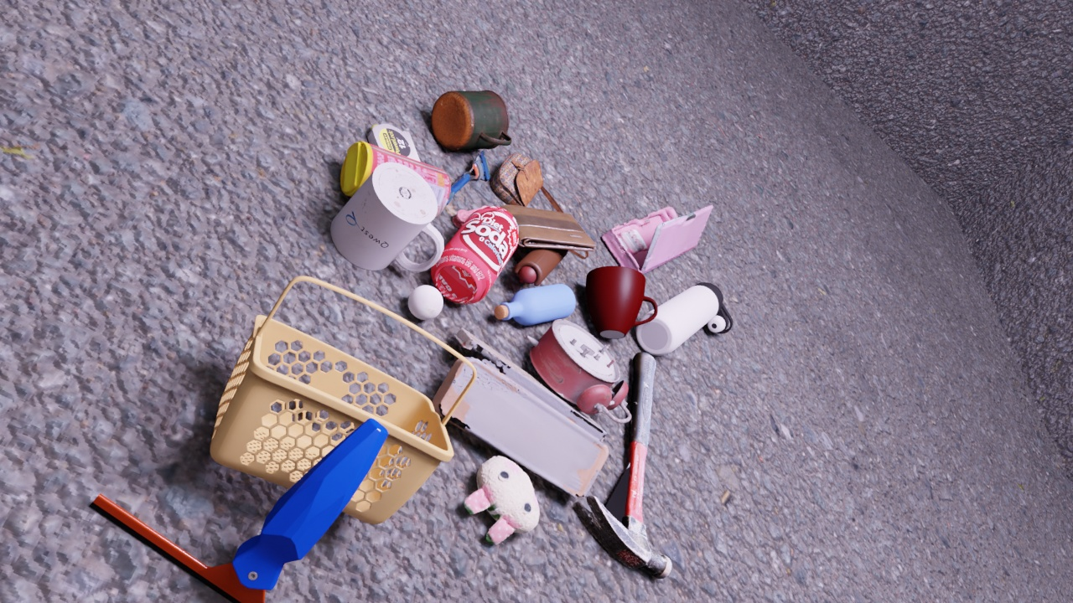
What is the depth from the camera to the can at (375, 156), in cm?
94.4
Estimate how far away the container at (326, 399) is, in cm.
66.4
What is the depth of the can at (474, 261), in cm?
96.8
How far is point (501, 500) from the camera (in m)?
0.798
